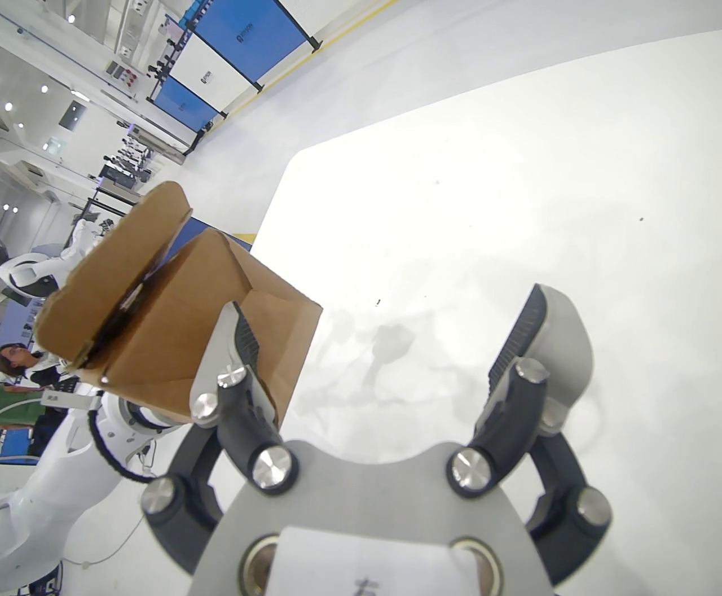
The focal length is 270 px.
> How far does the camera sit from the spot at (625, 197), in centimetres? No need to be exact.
The camera is 27 centimetres from the spot at (625, 197).
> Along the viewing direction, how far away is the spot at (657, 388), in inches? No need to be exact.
Approximately 8 inches.
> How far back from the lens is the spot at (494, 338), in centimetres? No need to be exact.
Around 30 centimetres.
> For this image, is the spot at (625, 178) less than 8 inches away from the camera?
Nope.
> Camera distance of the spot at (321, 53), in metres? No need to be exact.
I'd estimate 3.06 metres.
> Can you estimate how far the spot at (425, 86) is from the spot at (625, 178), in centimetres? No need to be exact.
Roughly 181 centimetres.
